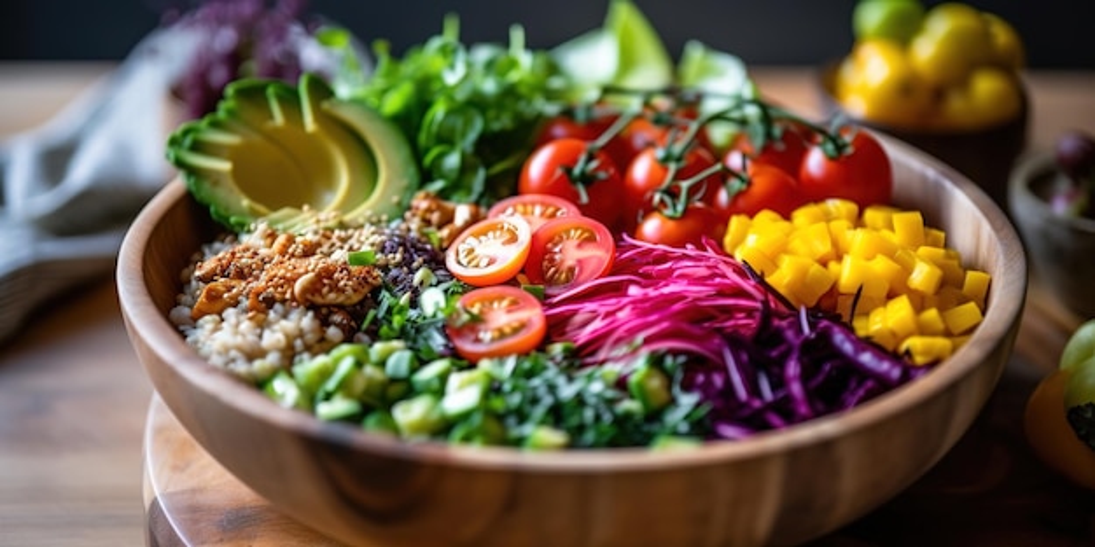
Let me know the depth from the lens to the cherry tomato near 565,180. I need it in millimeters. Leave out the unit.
603

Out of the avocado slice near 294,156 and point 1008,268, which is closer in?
point 1008,268

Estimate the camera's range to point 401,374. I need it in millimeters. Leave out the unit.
499

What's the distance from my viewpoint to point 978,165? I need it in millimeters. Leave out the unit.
687

